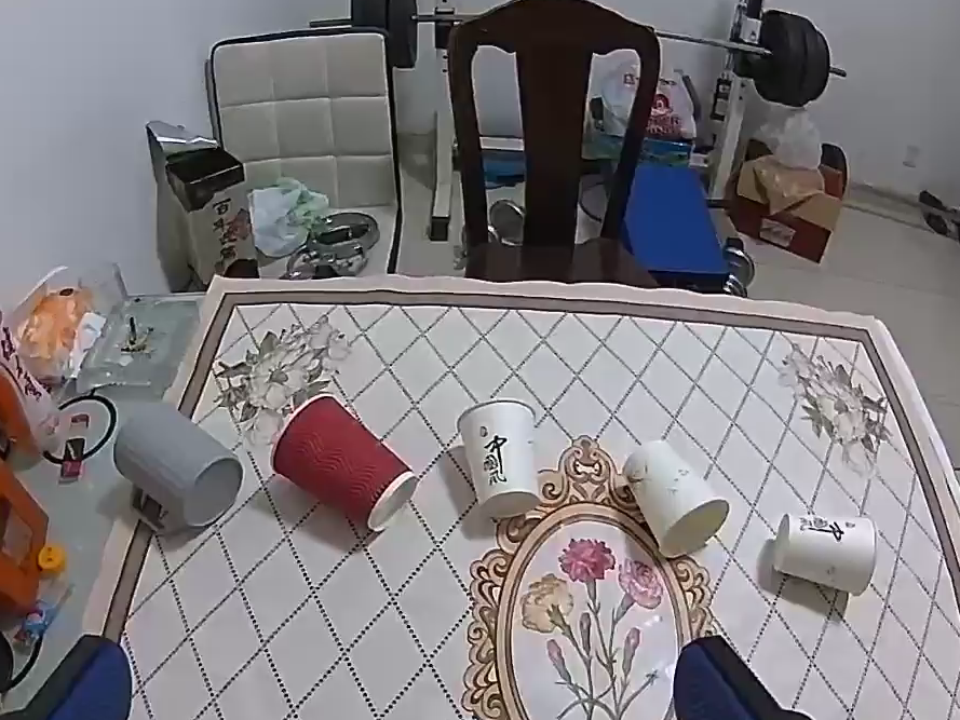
Which would take more copies to span the length of a table: the white paper cup located at x=498, y=432 or the floral medallion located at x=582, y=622?
The white paper cup.
If I crop a thin strip at a time from the left side, which of the floral medallion or the red cup located at x=324, y=451 stays in the picture longer?
The floral medallion.
Passing an item from the spot of the white paper cup located at x=498, y=432 to the spot of the red cup located at x=324, y=451, which image direction does it move: left or right?
Left.
